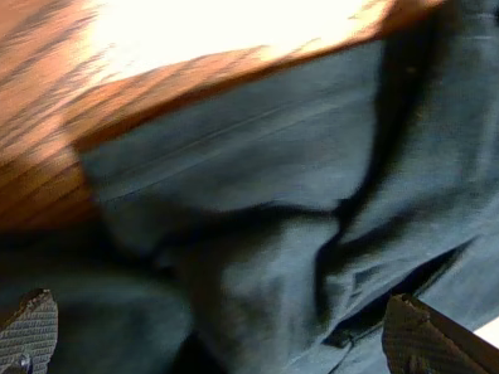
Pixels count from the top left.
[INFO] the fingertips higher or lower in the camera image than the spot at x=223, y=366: Higher
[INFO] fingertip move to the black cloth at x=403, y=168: Right: 6 centimeters / up: 2 centimeters / forward: 4 centimeters
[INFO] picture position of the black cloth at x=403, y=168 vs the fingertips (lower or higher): Higher
